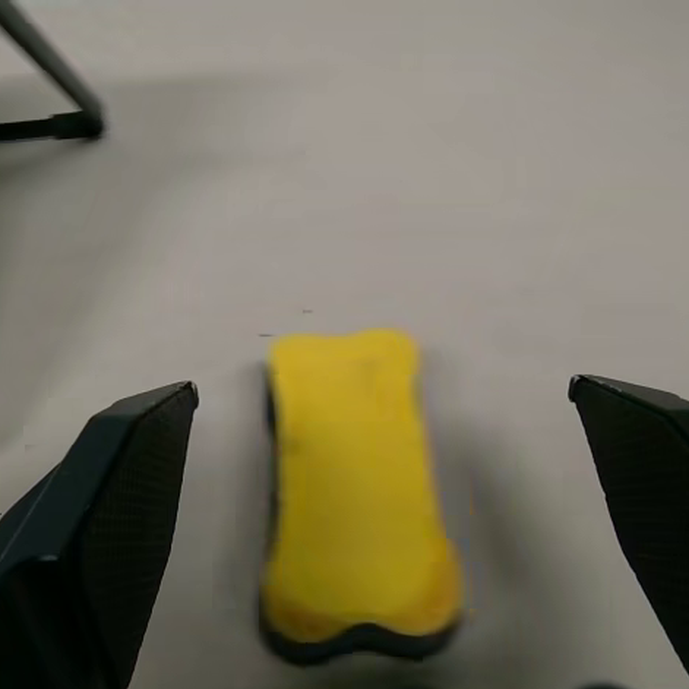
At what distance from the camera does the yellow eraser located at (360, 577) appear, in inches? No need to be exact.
4 inches.
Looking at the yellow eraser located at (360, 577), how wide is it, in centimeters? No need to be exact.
3 centimeters.
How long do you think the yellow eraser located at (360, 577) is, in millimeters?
65 millimeters.
